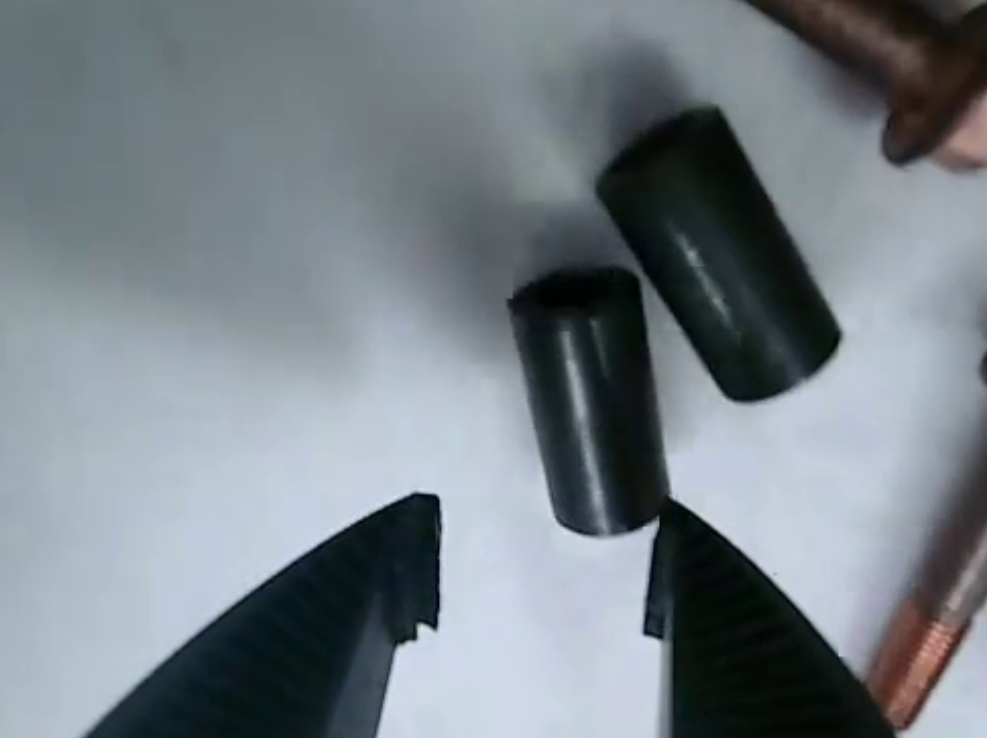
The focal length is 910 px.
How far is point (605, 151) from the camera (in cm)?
12.2
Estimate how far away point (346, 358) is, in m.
0.138
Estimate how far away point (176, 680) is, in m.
0.095
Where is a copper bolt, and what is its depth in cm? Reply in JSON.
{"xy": [841, 9], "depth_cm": 10.4}
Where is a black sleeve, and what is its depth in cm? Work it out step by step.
Pixel: (587, 399)
Endpoints: (570, 269), (614, 536)
Apparent span = √((614 − 570)² + (536 − 269)²) = 271 px
True span ≈ 3.8 cm
Distance = focal length × true span / apparent span = 910 × 3.8 / 271 = 12.8 cm
